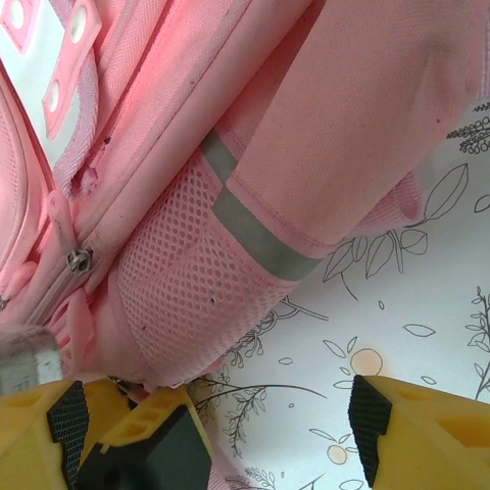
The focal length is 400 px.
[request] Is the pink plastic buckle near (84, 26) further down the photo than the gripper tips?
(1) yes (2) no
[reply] (2) no
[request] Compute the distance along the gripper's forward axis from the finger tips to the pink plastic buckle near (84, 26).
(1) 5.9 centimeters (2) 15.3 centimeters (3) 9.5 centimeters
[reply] (3) 9.5 centimeters
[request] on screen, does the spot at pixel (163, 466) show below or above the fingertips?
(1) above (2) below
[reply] (2) below
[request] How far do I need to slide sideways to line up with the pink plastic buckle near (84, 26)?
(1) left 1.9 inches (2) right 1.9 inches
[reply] (1) left 1.9 inches
